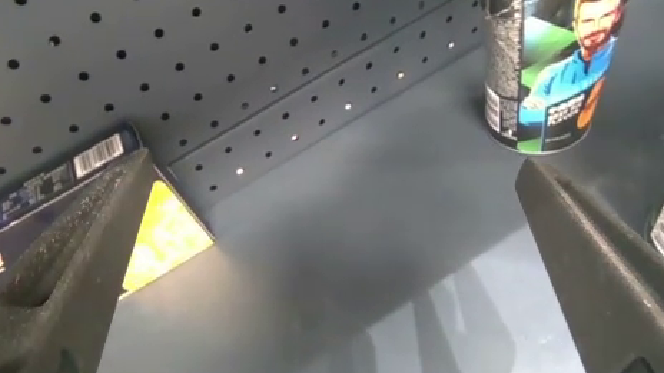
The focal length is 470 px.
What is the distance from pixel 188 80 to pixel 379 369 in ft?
0.690

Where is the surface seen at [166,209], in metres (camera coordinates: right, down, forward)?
(-0.108, 0.015, 0.299)

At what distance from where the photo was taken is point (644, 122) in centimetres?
34.6

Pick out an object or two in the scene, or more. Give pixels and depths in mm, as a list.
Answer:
- back can (555,35): 263 mm

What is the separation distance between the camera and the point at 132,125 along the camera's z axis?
0.957 ft

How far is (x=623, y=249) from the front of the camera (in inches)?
3.72

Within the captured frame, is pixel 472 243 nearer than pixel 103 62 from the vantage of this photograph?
No

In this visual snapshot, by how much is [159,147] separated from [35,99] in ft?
0.268

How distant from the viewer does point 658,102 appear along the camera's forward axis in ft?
1.166

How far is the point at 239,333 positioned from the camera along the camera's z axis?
0.297 meters

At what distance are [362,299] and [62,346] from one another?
234mm

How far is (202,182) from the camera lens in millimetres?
351

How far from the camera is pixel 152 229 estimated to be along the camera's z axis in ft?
0.995

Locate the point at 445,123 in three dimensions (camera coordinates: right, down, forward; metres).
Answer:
(0.086, -0.048, 0.370)

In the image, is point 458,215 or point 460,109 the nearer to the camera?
point 458,215

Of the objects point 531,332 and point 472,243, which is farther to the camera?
point 472,243

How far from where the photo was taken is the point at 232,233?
1.139ft

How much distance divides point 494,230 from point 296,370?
0.152 m
